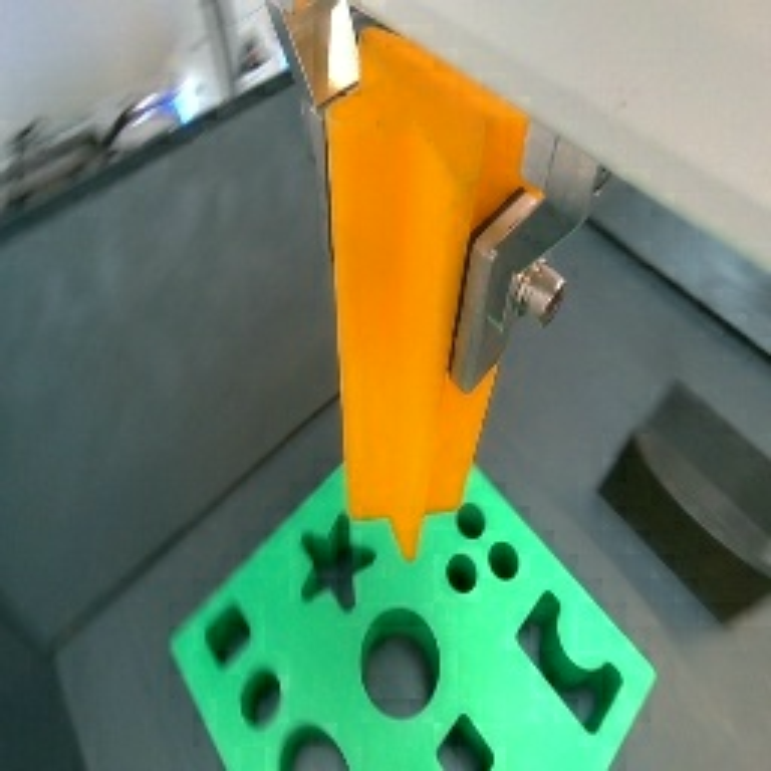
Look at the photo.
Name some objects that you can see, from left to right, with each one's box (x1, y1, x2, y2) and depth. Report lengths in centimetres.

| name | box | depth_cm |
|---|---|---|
| dark gray block | [0, 87, 337, 645] | 38.4 |
| green shape sorting board | [172, 470, 654, 771] | 31.3 |
| dark gray block | [602, 386, 771, 620] | 40.9 |

